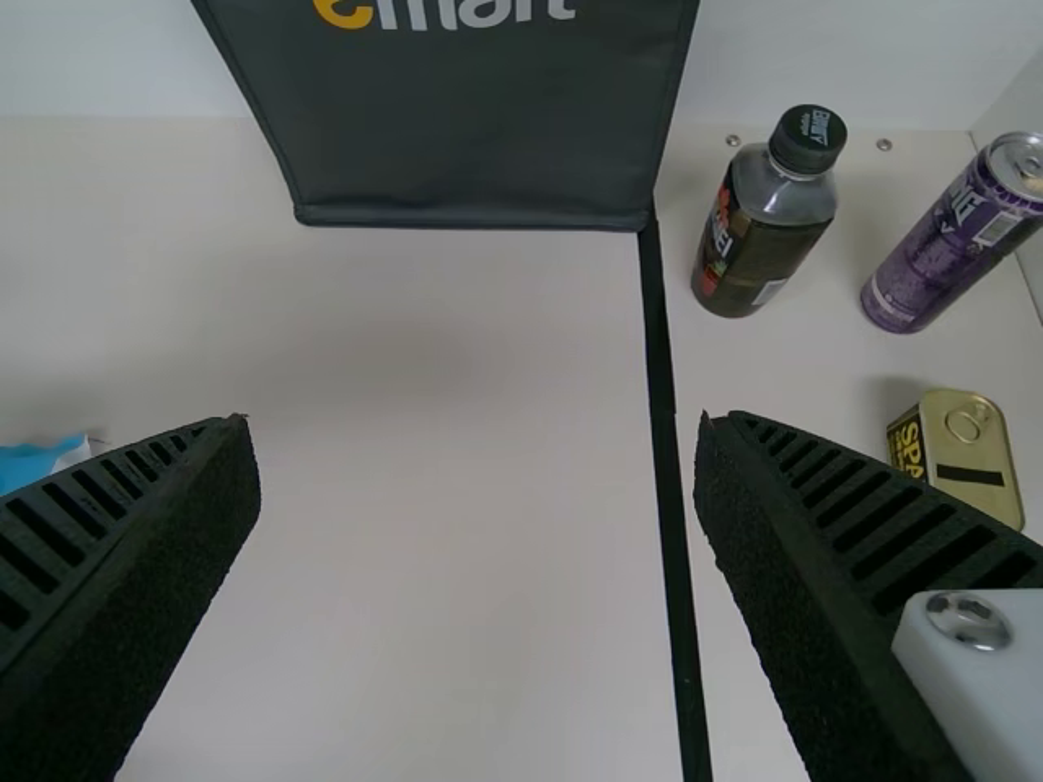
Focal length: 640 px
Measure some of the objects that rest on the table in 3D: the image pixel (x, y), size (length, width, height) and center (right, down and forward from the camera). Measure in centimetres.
- plastic bottle: [778, 197]; [6.7, 4.6, 17.0]; [16.2, -10.8, 44.0] cm

